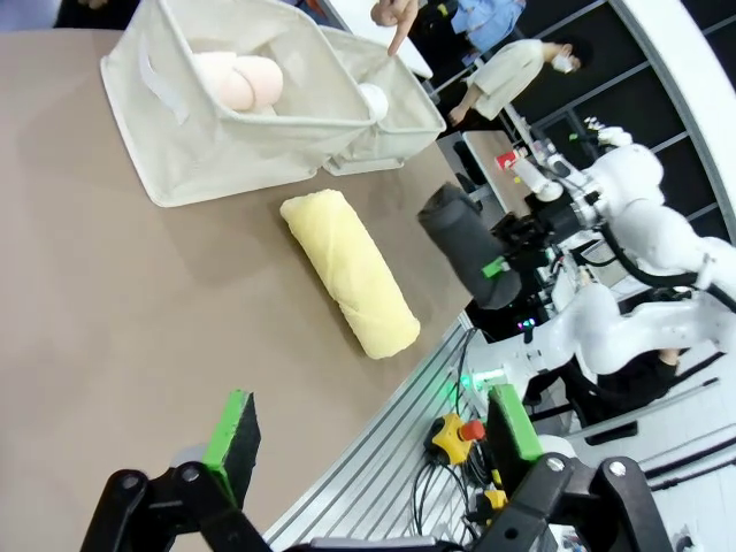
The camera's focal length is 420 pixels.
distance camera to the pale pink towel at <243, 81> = 0.5 meters
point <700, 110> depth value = 2.7 meters
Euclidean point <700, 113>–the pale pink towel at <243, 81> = 4.1 meters
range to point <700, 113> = 2.7 meters
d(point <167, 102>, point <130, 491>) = 0.4 meters
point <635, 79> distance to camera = 3.1 meters
